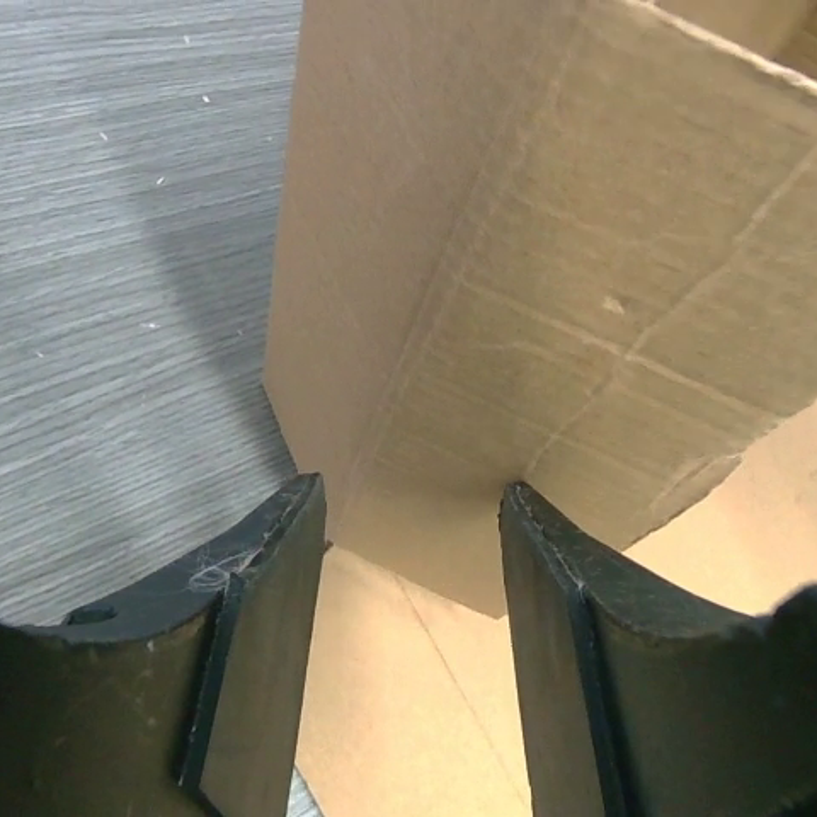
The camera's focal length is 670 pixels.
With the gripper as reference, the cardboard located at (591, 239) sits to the right.
